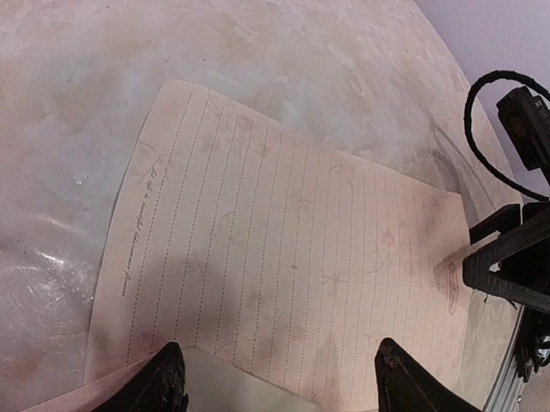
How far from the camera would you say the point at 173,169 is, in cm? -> The z-distance from the camera to the point at 173,169 is 11.7 centimeters.
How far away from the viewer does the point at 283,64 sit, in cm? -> Along the camera's viewing axis, the point at 283,64 is 16.7 centimeters out.
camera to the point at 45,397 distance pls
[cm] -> Seen from the camera, the point at 45,397 lies at a depth of 6.8 centimeters.
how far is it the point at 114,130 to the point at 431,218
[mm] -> The actual distance between the point at 114,130 and the point at 431,218 is close to 205 millimeters.
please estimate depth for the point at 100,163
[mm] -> Seen from the camera, the point at 100,163 lies at a depth of 102 millimeters.
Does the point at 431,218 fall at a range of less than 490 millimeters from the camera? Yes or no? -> yes
